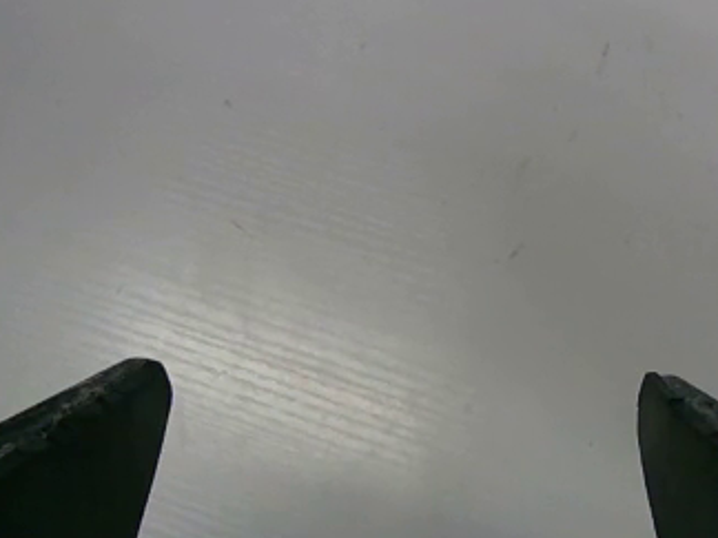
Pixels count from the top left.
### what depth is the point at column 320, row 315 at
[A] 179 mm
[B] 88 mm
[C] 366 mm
C

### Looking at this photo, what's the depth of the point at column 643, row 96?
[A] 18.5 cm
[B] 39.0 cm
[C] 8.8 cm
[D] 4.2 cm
B

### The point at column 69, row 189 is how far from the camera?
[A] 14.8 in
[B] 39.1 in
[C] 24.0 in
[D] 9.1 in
A

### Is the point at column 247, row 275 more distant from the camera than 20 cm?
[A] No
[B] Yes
B

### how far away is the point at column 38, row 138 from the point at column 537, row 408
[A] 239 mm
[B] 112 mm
A

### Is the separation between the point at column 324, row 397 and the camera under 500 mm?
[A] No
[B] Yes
B

